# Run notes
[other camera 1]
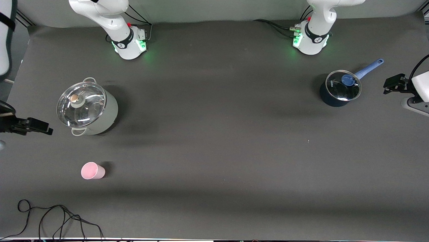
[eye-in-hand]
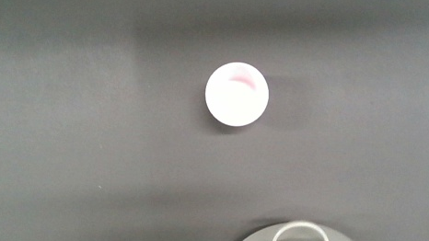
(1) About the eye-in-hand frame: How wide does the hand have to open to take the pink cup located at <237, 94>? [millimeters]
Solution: around 81 mm
